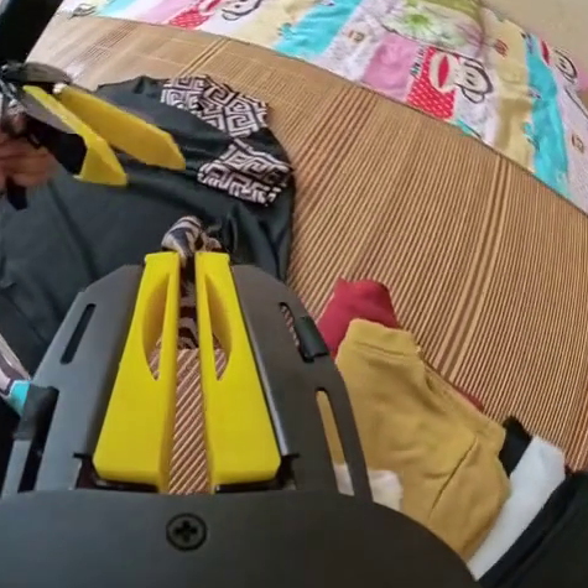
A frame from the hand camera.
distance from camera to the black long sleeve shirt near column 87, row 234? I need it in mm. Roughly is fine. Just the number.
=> 480
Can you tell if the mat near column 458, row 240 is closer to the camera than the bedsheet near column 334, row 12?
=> Yes.
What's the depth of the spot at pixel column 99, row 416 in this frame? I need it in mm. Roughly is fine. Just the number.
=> 62
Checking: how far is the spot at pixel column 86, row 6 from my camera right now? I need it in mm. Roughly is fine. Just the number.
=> 766
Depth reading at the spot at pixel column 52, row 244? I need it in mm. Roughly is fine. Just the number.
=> 465
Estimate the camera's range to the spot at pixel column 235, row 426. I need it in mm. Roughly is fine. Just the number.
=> 69
